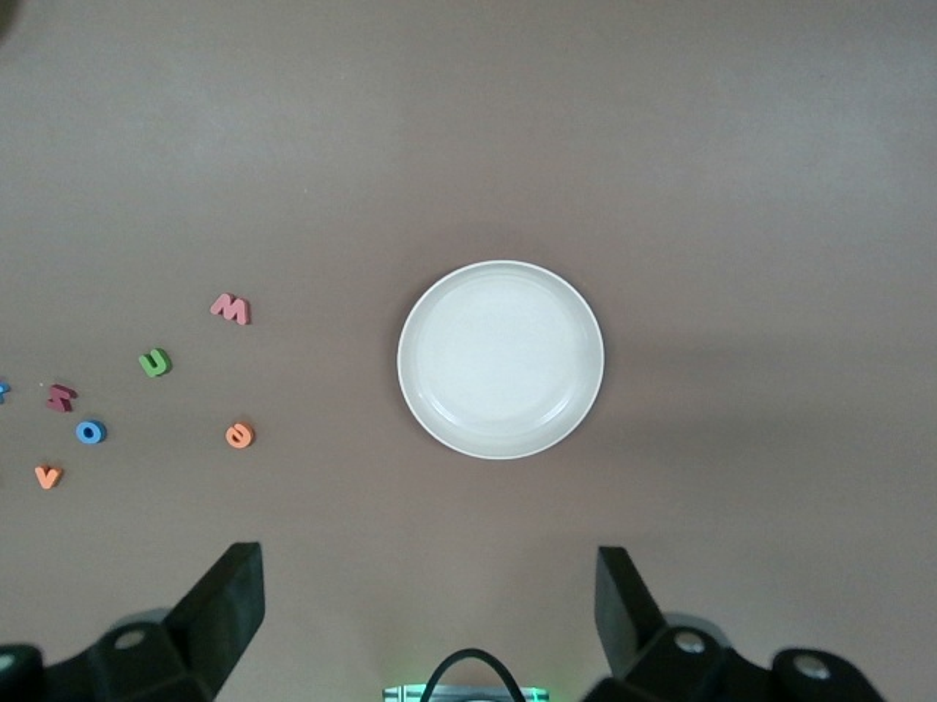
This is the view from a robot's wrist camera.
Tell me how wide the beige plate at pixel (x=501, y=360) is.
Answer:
Around 8 in.
